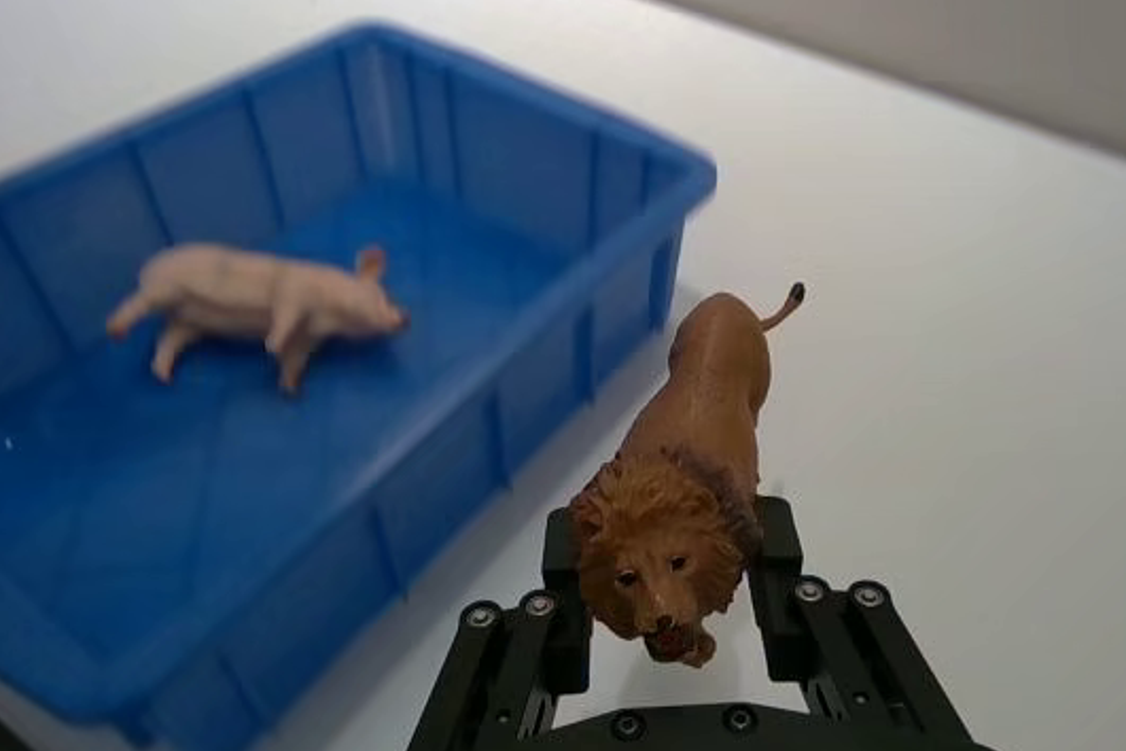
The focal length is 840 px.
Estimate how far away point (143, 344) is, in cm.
30.6
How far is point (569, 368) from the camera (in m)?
0.281
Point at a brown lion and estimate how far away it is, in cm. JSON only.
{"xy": [681, 448], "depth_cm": 15.7}
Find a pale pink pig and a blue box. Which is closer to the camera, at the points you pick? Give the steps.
Pale pink pig: pixel (257, 293), depth ≈ 29.0 cm
Blue box: pixel (541, 96), depth ≈ 33.0 cm
Comparison: 29.0 < 33.0
Answer: pale pink pig
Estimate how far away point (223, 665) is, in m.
0.185
